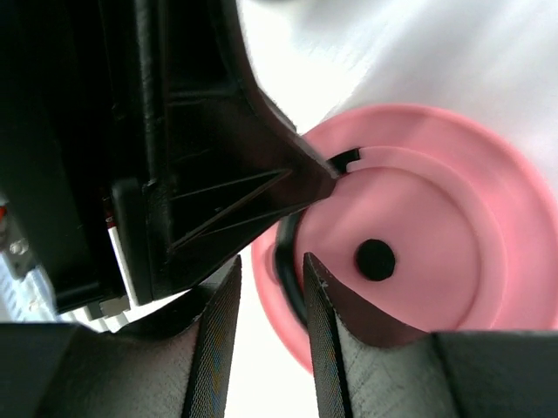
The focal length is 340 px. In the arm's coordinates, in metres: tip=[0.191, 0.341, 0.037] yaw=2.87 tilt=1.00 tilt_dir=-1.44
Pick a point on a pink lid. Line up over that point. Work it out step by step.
Pink lid: at (440, 212)
Going straight down, the gripper lands at: (270, 258)
Offset right in the image ≈ 0.066 m
Offset up in the image ≈ 0.020 m
Image right, in the arm's axes = (cos(yaw), sin(yaw)) = (cos(2.87), sin(2.87)) = (-0.963, 0.268)
Image up, in the arm's axes = (-sin(yaw), cos(yaw)) = (-0.268, -0.963)
Move = offset right * image right + offset up * image up = 0.066 * (-0.963, 0.268) + 0.020 * (-0.268, -0.963) = (-0.069, -0.002) m
New position = tip + move = (0.191, 0.341) + (-0.069, -0.002) = (0.122, 0.339) m
Length of the move = sqrt((-0.069)^2 + (-0.002)^2) = 0.069 m
Lined up already (within 0.02 m)? 0.069 >= 0.02, so no
